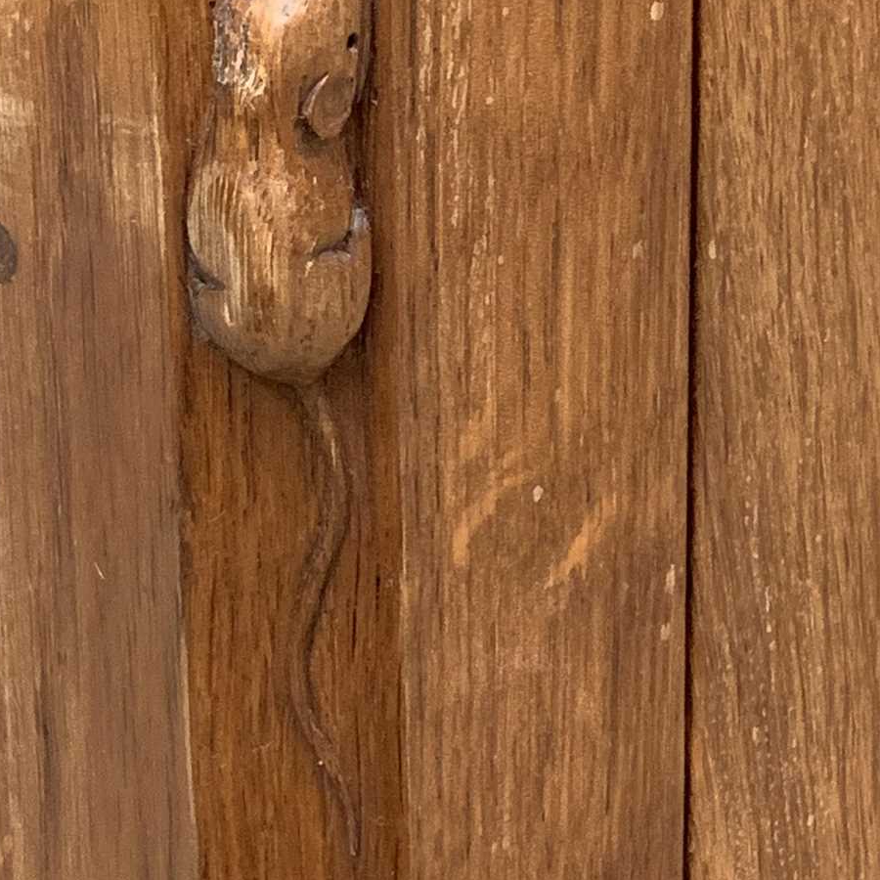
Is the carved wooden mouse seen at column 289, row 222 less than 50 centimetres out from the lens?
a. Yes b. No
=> a
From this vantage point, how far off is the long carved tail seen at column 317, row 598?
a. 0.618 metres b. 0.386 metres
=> b
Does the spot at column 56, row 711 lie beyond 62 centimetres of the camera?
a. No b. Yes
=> a
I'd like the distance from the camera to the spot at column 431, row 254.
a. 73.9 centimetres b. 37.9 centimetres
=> b
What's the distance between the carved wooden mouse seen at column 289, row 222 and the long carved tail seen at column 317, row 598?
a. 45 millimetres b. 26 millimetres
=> a
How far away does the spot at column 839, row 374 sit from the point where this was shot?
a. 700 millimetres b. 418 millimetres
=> b
